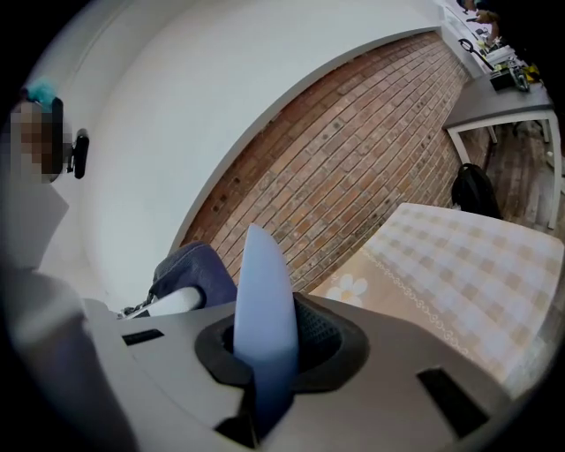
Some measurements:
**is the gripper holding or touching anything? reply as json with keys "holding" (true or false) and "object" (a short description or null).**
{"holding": true, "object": "pale blue pointed blade-like object"}

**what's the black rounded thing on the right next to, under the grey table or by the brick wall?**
by the brick wall

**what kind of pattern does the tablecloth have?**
it has a beige and white checkered pattern, with a white flower on the plain tan part.

**depth check: the point at x=291, y=124 beyond the point at x=199, y=160?**
yes

**How much distance separates the camera from the point at x=404, y=249? Measure in inches. No need to be exact. Digits only.**
14

**Find the depth of the spot @ x=261, y=309. Measure in inches. No need to be exact. Digits only.**
3

